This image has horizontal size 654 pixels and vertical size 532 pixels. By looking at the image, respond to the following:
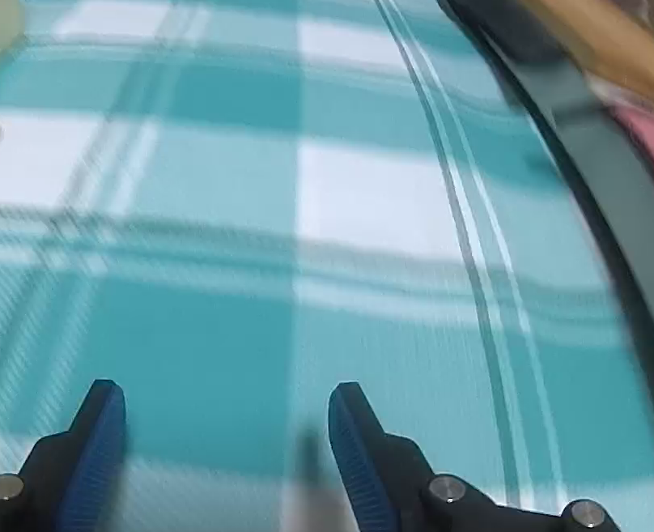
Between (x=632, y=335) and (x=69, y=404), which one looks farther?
(x=632, y=335)

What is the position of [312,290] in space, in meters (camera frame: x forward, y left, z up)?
(0.190, 0.006, -0.009)

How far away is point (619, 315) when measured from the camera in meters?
0.23

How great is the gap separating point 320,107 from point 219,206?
0.10 metres

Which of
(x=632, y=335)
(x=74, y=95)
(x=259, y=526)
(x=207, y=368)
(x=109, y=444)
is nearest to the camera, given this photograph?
(x=109, y=444)

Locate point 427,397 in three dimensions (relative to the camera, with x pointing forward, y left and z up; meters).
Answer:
(0.171, -0.037, -0.046)

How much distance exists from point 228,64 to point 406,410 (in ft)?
0.76

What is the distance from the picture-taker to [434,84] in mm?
333

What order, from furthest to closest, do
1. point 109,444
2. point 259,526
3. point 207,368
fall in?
point 207,368
point 259,526
point 109,444

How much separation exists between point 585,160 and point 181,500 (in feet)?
0.91

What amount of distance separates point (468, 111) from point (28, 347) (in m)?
0.30

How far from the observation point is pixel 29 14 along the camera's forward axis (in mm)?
299

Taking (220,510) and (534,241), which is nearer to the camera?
(220,510)

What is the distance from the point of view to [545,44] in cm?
30.4

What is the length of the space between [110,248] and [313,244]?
3.24 inches

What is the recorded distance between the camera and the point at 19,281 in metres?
0.16

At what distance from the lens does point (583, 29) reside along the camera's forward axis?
0.29 metres

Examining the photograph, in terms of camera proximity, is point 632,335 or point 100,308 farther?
point 632,335

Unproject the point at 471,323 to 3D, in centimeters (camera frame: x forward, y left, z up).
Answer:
(19.8, -6.0, -2.3)

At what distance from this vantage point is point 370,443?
0.325 ft

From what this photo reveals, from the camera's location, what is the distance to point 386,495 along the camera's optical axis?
8.4 centimetres

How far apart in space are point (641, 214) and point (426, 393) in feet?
0.50

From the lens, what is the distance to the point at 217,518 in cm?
12.8
